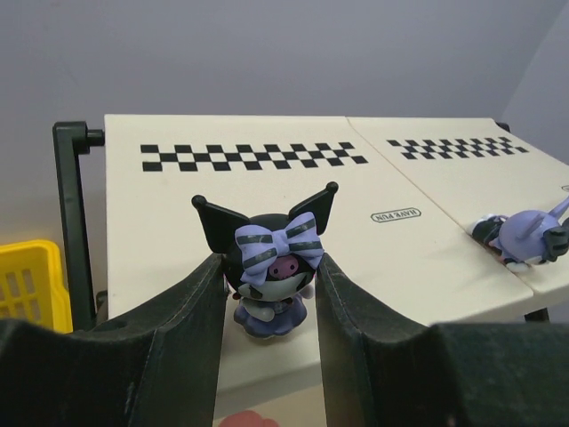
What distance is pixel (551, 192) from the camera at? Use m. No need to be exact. The depth is 0.32 m.
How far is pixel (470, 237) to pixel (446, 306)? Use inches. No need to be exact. Best guess: 3 in.
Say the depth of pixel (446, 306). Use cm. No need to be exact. Approximately 19 cm.
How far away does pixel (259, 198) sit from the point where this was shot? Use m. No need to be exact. The depth is 0.24 m.
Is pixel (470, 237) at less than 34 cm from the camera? Yes.
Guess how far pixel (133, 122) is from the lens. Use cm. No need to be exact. 28 cm or so.
